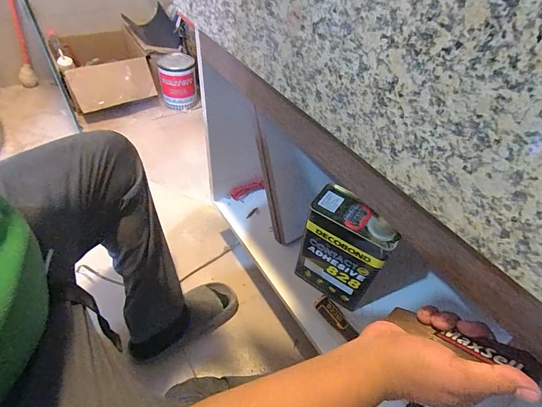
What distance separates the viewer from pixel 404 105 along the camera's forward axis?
0.255 metres

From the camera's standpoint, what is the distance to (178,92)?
1490 millimetres

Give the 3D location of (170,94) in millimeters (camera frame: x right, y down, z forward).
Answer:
(-467, -505, 1495)

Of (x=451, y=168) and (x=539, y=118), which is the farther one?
(x=451, y=168)

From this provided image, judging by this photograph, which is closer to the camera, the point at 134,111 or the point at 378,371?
the point at 378,371

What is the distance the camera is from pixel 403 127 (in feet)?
0.861

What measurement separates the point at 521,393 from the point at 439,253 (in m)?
0.123

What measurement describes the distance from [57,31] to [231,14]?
5.922 ft

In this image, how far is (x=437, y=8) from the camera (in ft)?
0.679

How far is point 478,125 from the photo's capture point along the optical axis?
0.214 metres

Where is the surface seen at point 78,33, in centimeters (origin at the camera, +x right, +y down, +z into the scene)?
(-100.7, -88.9, 169.3)

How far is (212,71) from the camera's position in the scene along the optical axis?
0.623m

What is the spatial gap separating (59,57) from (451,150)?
1.552 metres

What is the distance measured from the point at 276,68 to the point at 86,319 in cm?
38.2

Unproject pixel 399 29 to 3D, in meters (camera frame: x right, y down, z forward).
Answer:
(0.093, -0.126, 0.234)

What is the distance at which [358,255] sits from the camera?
0.590 meters

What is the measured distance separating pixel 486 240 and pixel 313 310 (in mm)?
513

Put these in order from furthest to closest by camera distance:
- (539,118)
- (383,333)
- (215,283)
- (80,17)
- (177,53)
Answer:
(80,17), (177,53), (215,283), (383,333), (539,118)

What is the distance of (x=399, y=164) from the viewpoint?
0.280 meters

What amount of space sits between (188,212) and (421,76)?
0.935 meters

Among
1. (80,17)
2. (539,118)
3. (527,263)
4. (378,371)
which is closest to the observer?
(539,118)

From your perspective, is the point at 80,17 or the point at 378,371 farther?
the point at 80,17

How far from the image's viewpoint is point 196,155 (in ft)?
4.412
